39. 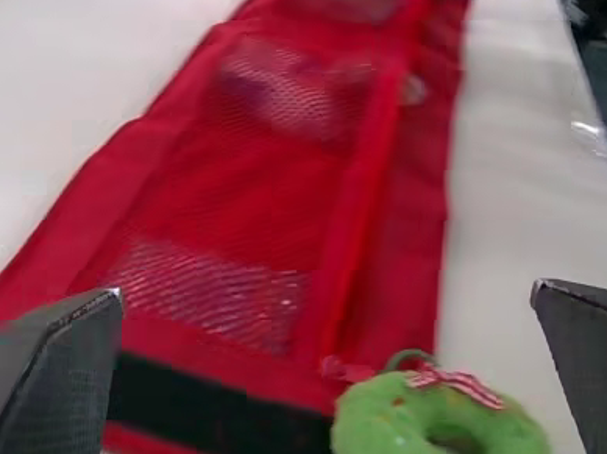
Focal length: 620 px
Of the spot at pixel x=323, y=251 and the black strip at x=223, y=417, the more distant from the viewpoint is the spot at pixel x=323, y=251.
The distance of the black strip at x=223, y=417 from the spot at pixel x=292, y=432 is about 2.4 cm.
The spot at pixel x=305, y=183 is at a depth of 30.5 cm.
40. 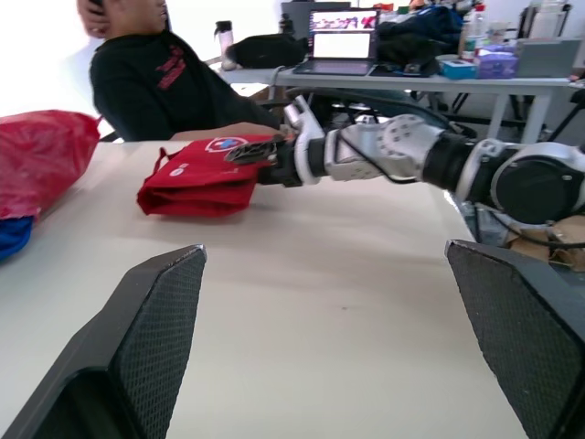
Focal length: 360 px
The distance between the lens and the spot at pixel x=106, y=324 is 6.2 cm.
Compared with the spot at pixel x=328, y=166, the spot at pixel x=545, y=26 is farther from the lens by 90.1 cm.
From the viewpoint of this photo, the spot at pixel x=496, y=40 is 149.3 cm away.
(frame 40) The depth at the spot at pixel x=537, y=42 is 125.0 cm.
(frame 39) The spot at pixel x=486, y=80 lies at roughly 42.9 cm from the camera.
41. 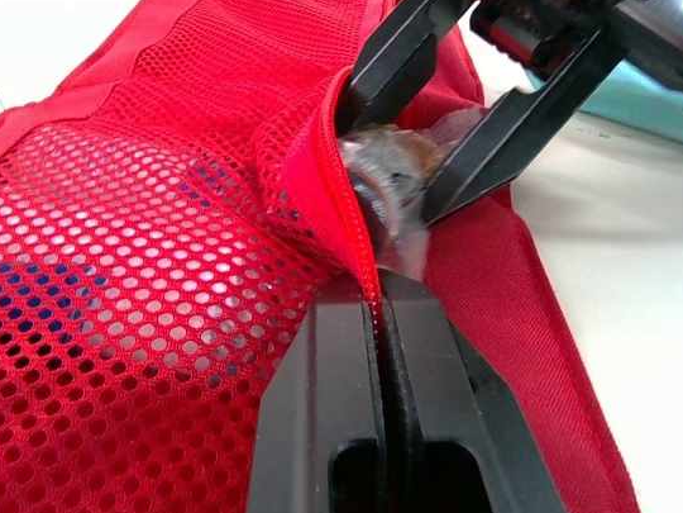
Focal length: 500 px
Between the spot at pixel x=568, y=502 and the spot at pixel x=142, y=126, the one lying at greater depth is the spot at pixel x=142, y=126.
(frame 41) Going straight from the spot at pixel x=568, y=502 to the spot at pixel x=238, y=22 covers 22.5 cm.
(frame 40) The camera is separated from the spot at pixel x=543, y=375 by 6.5 cm.
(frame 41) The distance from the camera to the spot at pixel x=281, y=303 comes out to 10.7 cm.
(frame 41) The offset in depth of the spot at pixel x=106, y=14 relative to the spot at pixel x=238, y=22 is 4.9 cm.
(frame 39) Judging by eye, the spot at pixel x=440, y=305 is 26.8 cm from the camera.
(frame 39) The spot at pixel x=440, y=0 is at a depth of 51.4 cm.
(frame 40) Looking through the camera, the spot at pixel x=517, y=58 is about 128.8 cm away.
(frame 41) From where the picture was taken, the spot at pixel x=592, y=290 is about 13.0 cm away.
